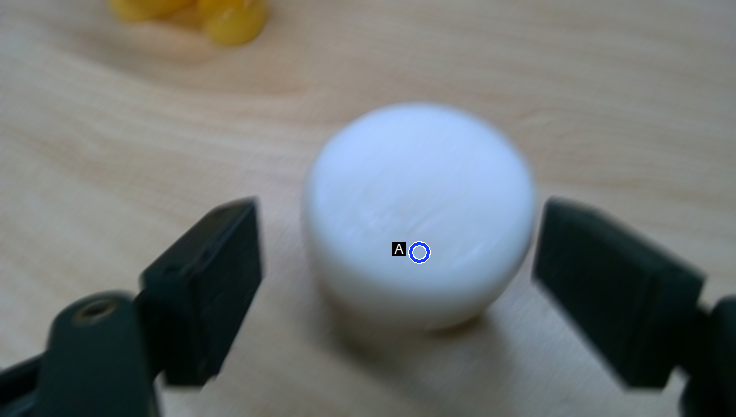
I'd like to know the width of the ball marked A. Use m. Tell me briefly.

Edge to edge, the ball marked A spans 0.060 m.

